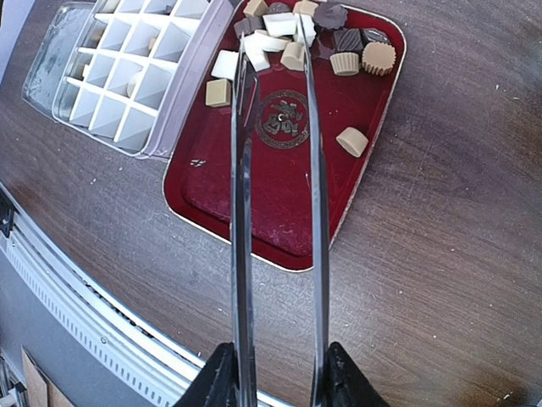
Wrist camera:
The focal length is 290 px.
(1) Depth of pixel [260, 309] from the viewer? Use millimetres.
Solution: Depth: 265 millimetres.
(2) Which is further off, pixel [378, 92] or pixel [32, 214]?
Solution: The more distant is pixel [32, 214].
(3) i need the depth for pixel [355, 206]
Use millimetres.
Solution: Pixel [355, 206] sits about 241 millimetres away.
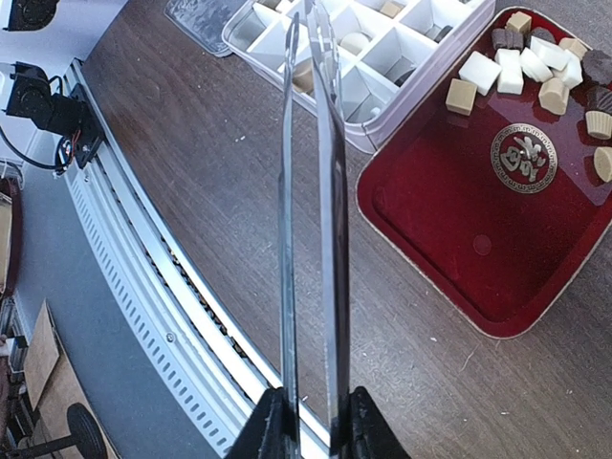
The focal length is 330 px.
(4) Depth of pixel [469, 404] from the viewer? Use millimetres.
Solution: Depth: 204 millimetres.
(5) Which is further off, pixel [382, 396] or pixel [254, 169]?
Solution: The more distant is pixel [254, 169].
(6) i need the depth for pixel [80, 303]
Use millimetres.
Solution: Pixel [80, 303] sits about 384 millimetres away.
